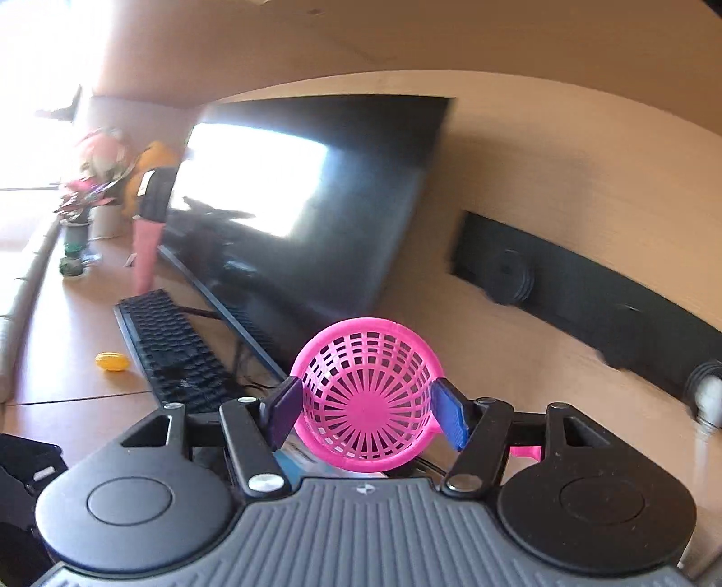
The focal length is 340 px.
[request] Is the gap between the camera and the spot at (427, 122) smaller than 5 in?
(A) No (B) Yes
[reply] (A)
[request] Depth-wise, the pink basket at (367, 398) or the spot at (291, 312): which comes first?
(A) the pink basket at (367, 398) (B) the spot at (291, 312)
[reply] (A)
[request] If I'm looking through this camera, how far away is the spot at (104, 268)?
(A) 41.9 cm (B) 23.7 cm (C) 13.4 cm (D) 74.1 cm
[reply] (D)
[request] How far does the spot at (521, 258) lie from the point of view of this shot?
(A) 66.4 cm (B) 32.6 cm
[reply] (B)
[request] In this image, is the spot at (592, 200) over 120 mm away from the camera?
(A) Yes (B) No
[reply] (A)
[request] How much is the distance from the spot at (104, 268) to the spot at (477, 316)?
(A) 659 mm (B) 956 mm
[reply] (B)
